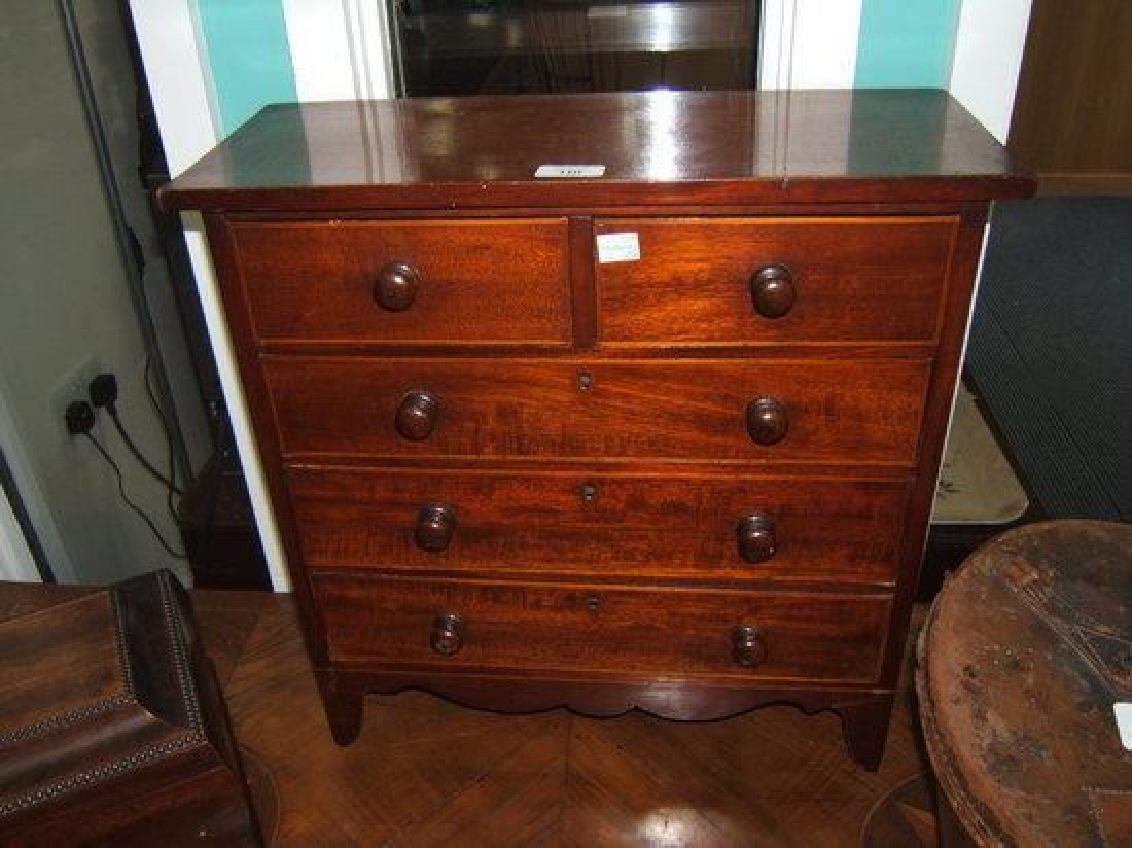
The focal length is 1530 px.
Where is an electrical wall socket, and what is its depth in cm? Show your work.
Pixel: (73, 390)
Opposite edges: (52, 425), (95, 357)
Size in the image = √((95 - 52)² + (425 - 357)²) = 80 px
True size ≈ 12.2 cm
Distance = focal length · true size / size in the image = 1530 · 12.2 / 80 = 233.3 cm
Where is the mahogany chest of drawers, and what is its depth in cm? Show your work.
Pixel: (602, 387)
Opposite edges: (243, 375), (947, 400)
Size in the image = √((947 - 243)² + (400 - 375)²) = 704 px
True size ≈ 81.9 cm
Distance = focal length · true size / size in the image = 1530 · 81.9 / 704 = 178.0 cm
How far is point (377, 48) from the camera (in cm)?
202.8
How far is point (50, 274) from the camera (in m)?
2.259
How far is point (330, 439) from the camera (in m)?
1.842
